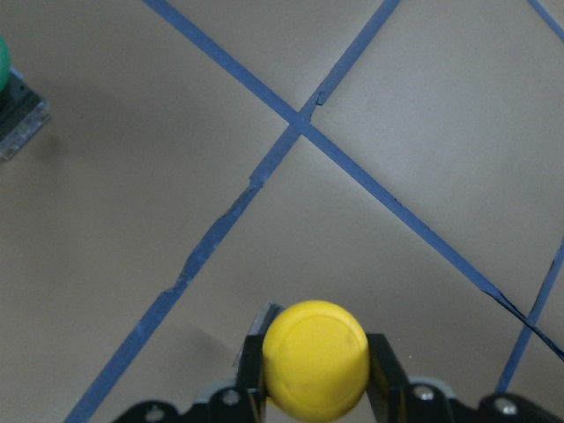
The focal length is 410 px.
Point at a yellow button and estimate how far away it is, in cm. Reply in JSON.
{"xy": [315, 344], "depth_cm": 14.1}
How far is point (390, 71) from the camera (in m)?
0.296
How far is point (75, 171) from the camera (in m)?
0.221
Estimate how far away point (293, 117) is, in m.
0.267
